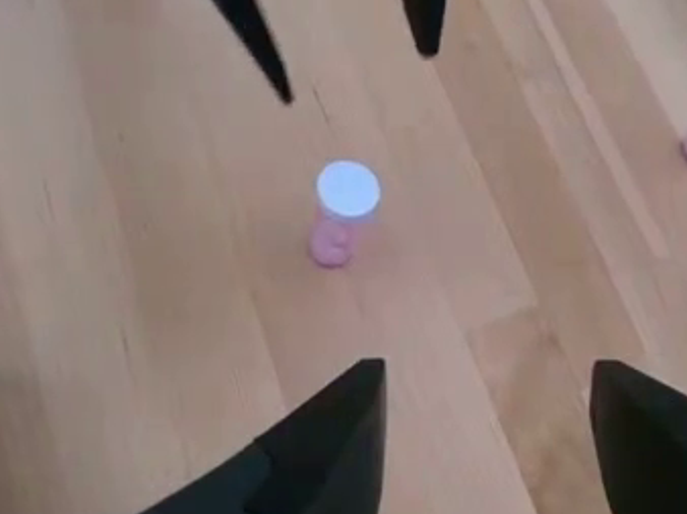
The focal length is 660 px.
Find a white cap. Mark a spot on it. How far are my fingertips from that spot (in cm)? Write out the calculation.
Where the fingertips would meet: at (481, 405), depth ≈ 10.9 cm
White cap: at (348, 187), depth ≈ 27.4 cm
Ahead = object depth − fingertip depth = 27.4 − 10.9 = 16.5 cm
Right of the fingertips ≈ -3.9 cm
Down from the fingertips ≈ -6.2 cm
Straight-line distance = √(ahead² + right² + down²) = √(16.5² + (-3.9)² + (-6.2)²) = 18.1 cm
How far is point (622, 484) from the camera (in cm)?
9.5
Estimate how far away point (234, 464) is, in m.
0.07
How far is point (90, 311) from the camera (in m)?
0.29
